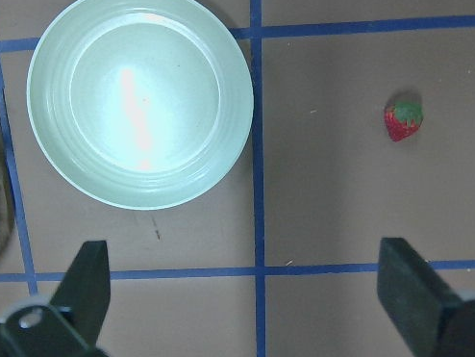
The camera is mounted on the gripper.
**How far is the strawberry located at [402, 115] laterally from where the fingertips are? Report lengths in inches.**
right by 5.8 inches

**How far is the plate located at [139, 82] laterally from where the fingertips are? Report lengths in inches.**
left by 3.2 inches

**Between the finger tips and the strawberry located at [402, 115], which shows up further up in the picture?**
the strawberry located at [402, 115]

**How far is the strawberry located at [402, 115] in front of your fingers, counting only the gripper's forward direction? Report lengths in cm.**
23.7 centimetres

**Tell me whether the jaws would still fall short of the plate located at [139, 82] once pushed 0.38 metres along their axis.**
no

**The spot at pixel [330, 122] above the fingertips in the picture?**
yes

